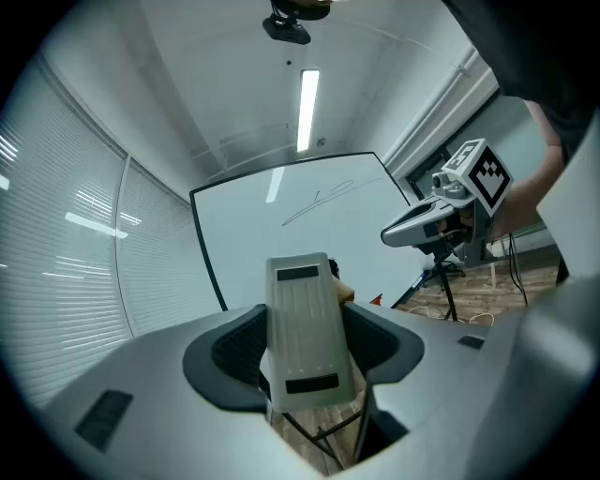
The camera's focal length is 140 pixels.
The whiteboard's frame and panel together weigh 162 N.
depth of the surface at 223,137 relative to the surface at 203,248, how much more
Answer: 118.6 centimeters
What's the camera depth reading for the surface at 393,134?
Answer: 172.8 centimeters
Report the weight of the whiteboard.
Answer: 162 N
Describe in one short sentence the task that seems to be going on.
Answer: Someone seems to be using hand-held grippers to wipe marks off a whiteboard with an eraser.
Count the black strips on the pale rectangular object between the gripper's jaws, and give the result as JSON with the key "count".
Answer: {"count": 2}
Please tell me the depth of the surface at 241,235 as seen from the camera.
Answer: 61.8 centimeters
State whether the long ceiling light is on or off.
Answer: The long ceiling light is on.
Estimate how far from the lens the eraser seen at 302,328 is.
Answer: 7.8 centimeters
